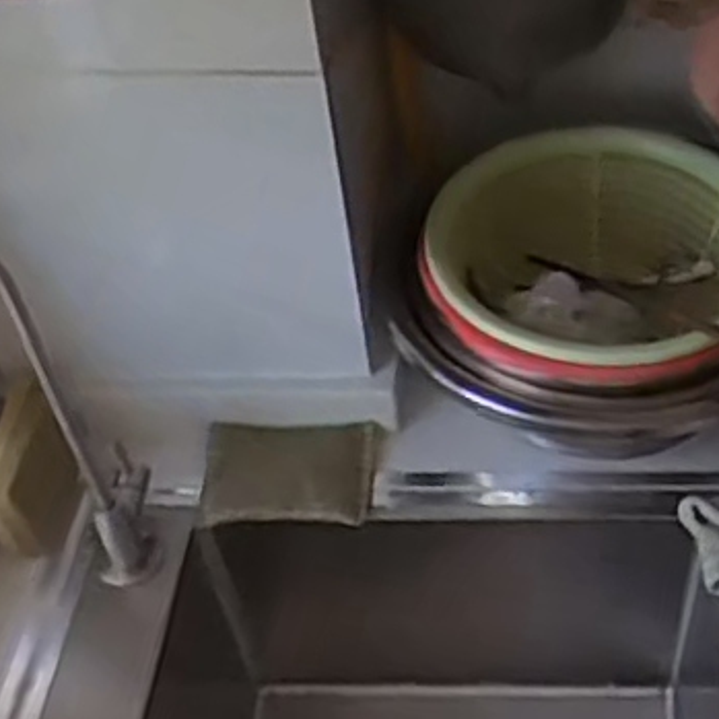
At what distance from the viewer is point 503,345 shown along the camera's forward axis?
2.495 feet

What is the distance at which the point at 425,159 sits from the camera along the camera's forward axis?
0.920 metres

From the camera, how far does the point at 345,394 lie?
2.807ft

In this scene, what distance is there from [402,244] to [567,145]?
0.151 meters

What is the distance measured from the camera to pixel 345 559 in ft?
3.166

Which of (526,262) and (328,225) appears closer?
(328,225)

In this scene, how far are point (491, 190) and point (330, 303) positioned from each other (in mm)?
167

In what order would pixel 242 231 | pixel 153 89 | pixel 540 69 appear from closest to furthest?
pixel 153 89 → pixel 242 231 → pixel 540 69

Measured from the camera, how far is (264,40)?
0.664m

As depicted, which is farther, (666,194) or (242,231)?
(666,194)

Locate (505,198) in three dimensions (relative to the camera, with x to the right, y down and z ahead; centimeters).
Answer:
(11.0, -12.1, 89.9)

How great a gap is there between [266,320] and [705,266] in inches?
12.83

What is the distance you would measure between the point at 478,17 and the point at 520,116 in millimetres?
91

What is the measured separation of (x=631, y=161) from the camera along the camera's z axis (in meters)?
0.884

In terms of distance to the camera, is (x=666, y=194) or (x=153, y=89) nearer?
(x=153, y=89)

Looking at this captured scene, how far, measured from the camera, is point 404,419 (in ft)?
2.819

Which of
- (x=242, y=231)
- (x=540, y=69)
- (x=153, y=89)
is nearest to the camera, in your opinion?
(x=153, y=89)

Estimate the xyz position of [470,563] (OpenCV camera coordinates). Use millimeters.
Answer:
(90, 164, 965)

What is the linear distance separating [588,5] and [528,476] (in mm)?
337

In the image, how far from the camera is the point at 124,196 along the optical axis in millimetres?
774

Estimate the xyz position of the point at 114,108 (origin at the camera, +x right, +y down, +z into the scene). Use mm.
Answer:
(-139, -145, 726)

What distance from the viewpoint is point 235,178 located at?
2.477 ft

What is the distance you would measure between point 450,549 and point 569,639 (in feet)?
0.449
